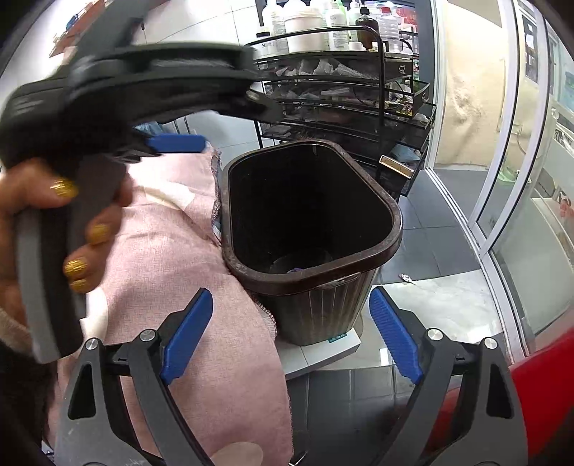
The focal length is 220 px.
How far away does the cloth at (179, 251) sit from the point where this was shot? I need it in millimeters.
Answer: 179
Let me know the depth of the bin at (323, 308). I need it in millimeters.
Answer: 274
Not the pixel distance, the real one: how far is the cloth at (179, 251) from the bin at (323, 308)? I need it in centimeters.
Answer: 18.9
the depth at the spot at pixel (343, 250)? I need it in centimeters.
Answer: 46.7
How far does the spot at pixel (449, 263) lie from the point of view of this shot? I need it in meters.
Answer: 0.832
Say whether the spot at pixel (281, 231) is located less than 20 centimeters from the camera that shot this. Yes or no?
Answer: No
